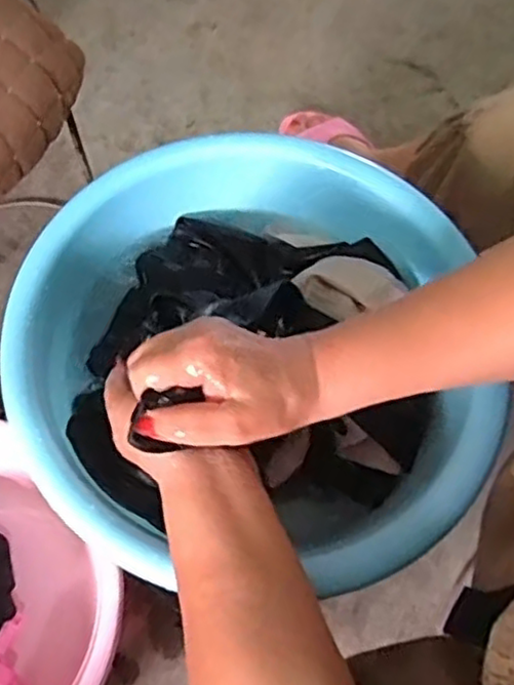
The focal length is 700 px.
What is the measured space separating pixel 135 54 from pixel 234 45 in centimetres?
17.1

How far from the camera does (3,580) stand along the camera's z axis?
734mm

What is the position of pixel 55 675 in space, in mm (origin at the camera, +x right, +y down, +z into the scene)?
(-233, 377, 786)

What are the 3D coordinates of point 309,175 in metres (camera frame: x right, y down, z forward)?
(0.038, -0.137, 0.573)

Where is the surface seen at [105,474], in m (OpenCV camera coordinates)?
(-0.112, 0.094, 0.496)

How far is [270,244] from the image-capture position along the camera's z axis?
0.599 m

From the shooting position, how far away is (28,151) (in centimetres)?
55.2

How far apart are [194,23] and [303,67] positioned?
0.221 m

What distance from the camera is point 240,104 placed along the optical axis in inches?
44.40

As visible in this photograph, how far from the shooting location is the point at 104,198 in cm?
54.0

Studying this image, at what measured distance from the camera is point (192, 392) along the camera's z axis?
39.9cm

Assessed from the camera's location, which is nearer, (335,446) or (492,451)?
(492,451)

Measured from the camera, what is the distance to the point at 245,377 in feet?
1.299

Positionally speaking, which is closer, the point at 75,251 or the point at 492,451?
the point at 492,451

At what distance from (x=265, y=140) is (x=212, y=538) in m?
0.321

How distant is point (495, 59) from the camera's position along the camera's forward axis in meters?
1.254

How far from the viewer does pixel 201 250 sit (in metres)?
0.584

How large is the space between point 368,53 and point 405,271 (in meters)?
0.787

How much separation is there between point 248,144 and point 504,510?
319mm

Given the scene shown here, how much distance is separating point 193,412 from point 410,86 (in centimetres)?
95.2
